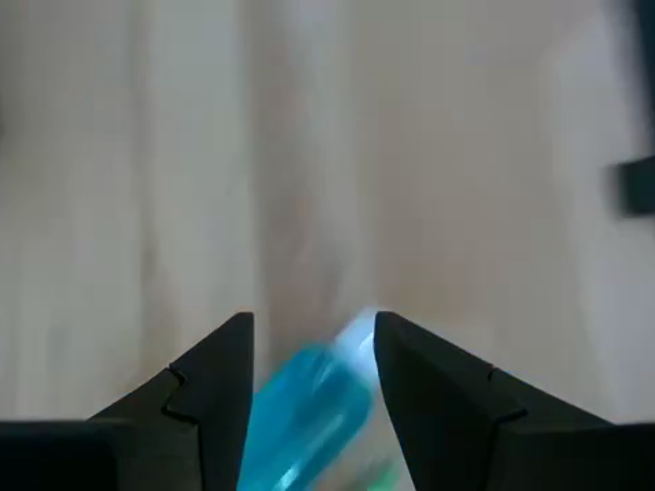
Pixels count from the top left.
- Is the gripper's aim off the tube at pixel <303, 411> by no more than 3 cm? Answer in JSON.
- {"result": false}
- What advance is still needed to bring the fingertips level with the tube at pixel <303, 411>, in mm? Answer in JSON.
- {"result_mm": 29}
